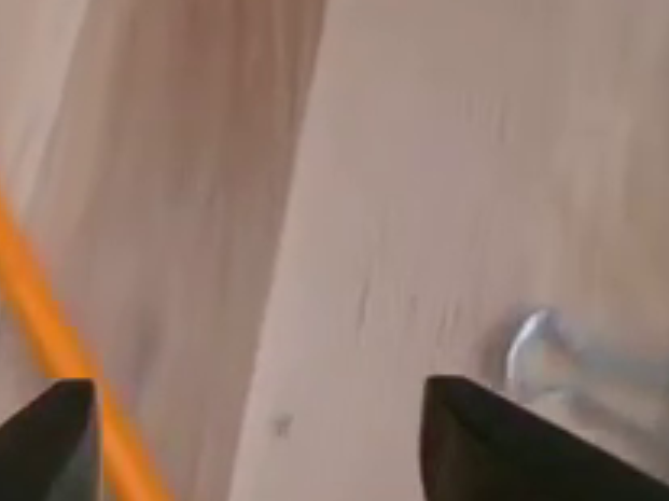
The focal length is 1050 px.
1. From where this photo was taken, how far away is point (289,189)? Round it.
Around 18 cm
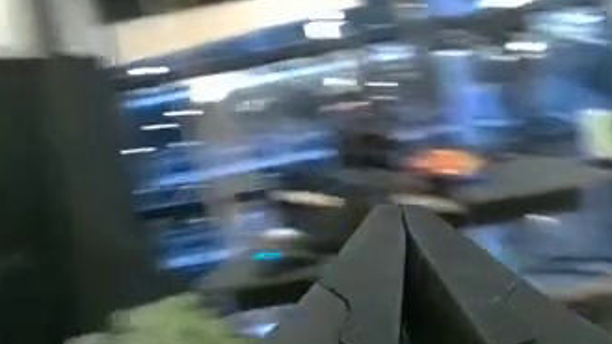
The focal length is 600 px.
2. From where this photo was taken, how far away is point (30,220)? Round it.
Around 109 cm
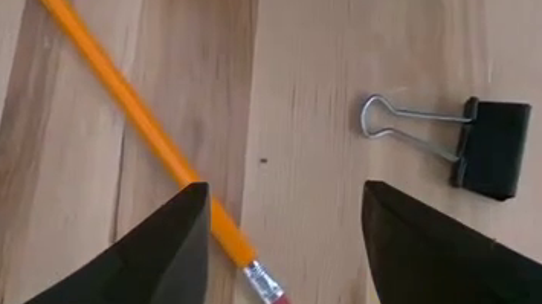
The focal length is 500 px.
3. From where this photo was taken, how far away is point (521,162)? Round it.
Around 17 cm
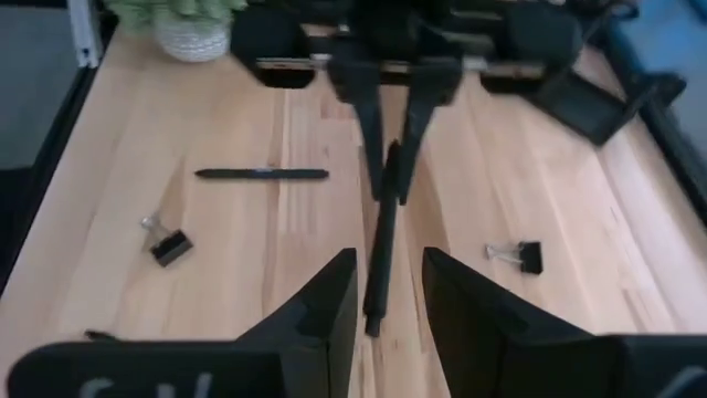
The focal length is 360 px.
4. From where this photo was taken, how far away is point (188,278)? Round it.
Around 32 cm
